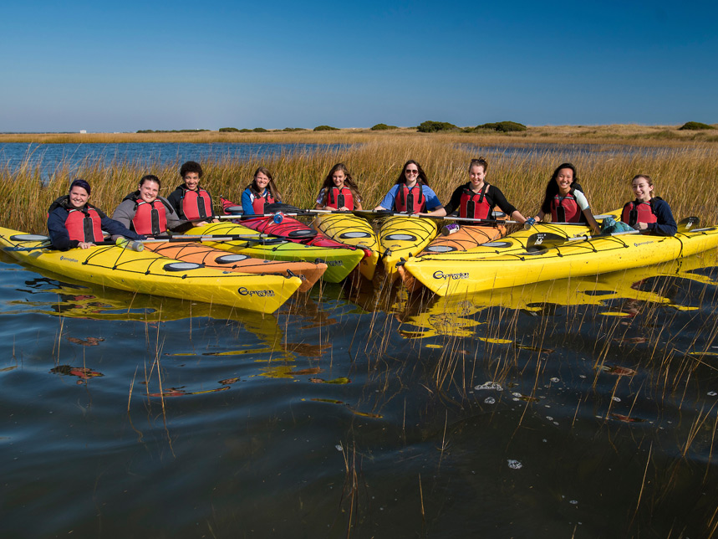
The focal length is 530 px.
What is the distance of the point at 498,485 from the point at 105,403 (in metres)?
2.13

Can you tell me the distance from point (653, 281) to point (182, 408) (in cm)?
497

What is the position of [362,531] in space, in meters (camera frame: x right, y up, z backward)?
(0.01, -1.03, -2.09)

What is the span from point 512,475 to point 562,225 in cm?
471

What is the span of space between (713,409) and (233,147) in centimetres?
2199

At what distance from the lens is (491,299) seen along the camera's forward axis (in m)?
4.99

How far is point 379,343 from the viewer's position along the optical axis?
3.92m

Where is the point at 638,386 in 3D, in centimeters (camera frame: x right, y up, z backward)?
(170, -71, -321)

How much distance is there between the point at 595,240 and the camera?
5.99m

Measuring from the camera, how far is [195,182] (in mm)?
6932

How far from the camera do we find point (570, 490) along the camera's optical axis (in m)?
2.31

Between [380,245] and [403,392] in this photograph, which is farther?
[380,245]

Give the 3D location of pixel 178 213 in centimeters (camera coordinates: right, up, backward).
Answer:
(-230, 71, -685)

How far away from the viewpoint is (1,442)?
2.62 meters

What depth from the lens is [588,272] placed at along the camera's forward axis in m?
5.68

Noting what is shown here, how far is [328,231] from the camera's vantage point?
6.30 metres

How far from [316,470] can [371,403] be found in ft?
2.11

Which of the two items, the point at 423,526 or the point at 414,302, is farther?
the point at 414,302

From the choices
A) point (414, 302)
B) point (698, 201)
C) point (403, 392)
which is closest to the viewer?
point (403, 392)

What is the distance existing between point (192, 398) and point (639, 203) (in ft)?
18.8

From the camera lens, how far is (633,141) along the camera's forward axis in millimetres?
26534

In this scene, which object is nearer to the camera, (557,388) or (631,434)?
(631,434)

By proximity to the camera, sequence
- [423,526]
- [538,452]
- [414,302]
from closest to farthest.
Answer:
1. [423,526]
2. [538,452]
3. [414,302]
